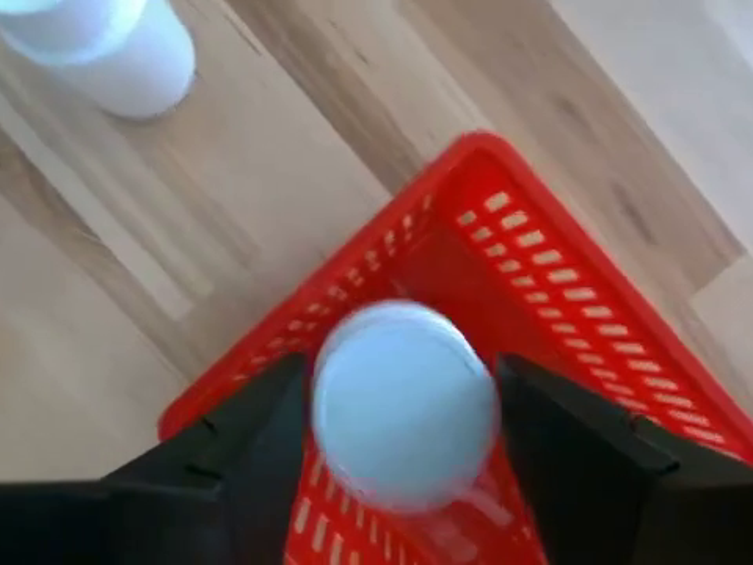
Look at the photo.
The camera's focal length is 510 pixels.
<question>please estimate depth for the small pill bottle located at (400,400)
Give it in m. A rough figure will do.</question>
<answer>approx. 0.10m</answer>
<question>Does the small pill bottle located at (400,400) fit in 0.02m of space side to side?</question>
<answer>no</answer>
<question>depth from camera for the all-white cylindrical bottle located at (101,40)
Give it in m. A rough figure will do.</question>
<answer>approx. 0.13m</answer>
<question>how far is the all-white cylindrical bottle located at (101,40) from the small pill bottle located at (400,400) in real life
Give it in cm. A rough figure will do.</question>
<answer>approx. 11cm</answer>
